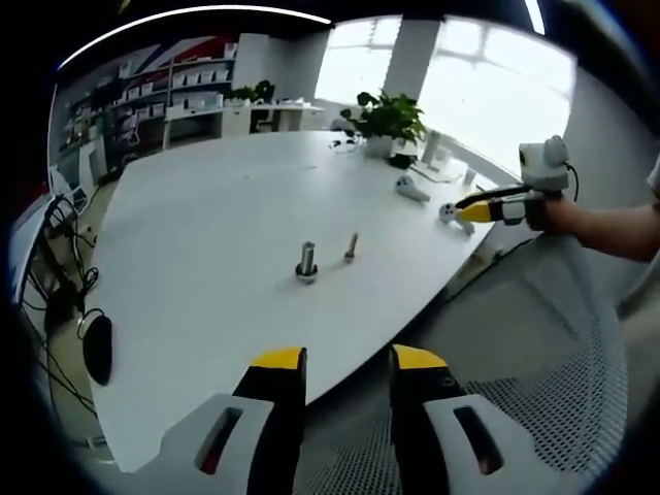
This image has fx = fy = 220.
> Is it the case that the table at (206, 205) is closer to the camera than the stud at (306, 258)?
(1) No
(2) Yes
1
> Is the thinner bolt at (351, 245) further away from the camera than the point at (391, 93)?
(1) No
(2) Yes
1
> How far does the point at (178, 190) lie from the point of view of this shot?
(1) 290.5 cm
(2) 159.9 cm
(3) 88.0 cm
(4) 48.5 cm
4
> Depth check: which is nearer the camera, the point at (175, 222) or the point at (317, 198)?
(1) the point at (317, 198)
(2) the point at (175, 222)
2
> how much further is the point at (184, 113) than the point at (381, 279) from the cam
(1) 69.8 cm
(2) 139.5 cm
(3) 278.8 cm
2
